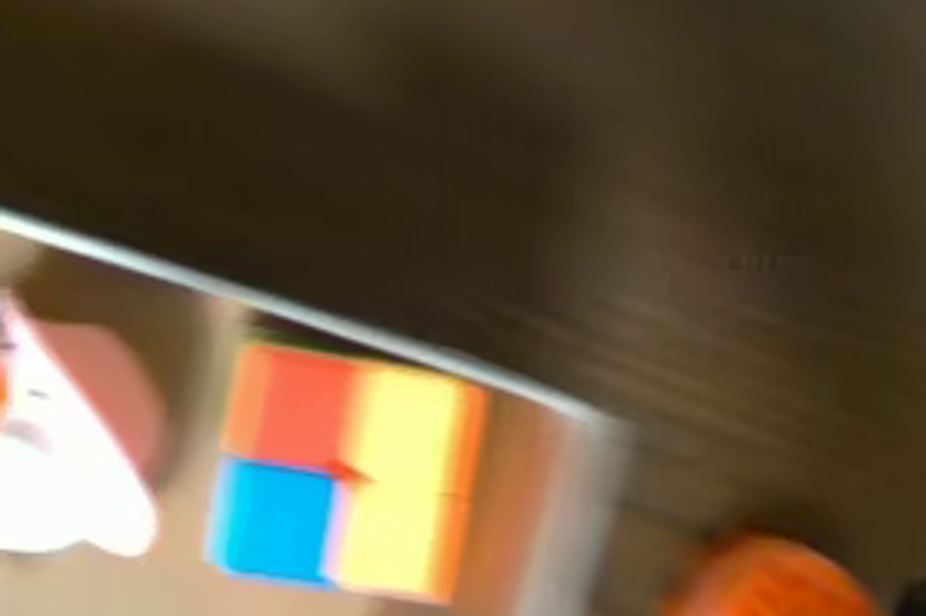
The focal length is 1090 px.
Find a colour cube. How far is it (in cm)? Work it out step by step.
Position in the image: (354, 431)
Endpoints: (227, 454), (467, 493)
Size in the image = √((467 − 227)² + (493 − 454)²) = 243 px
True size ≈ 5.4 cm
Depth = focal length × true size ÷ size in the image = 1090 × 5.4 ÷ 243 = 24.2 cm
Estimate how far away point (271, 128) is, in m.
0.284
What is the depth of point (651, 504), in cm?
30.5
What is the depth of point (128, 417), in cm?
23.8
